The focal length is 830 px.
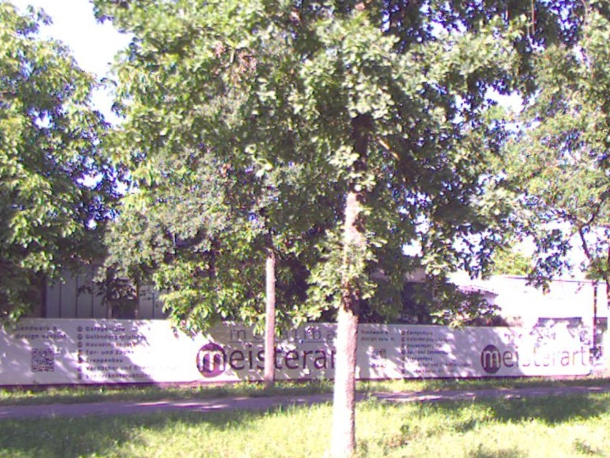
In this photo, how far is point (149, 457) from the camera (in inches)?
326

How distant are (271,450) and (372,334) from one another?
16291 millimetres

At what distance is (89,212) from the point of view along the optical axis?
2353 cm

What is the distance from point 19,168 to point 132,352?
17.6 ft

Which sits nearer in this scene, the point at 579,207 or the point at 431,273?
the point at 431,273

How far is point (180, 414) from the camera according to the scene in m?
11.7

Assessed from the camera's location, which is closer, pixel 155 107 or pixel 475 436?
pixel 155 107

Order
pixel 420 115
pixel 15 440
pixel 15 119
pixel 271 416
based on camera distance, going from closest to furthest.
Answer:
pixel 420 115, pixel 15 440, pixel 271 416, pixel 15 119

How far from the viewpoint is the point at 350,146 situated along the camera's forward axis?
9.26 metres

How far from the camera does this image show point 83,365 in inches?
809

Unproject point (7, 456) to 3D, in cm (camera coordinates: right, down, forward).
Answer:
(-306, 224, 835)

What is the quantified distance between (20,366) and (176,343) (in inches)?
158

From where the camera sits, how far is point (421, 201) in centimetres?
1082

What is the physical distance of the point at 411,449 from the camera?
9085 millimetres

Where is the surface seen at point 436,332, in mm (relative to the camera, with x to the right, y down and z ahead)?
(4132, 3152, 26209)

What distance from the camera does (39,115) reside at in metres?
21.5

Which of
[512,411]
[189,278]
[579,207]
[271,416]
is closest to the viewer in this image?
[271,416]

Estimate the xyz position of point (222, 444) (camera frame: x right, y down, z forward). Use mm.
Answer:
(-927, 2319, 9152)

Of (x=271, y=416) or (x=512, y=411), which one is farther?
(x=512, y=411)

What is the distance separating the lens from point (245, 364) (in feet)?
74.5

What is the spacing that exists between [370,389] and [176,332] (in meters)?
8.24

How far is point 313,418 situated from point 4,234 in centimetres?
1019

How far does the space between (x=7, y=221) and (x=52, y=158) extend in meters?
3.38
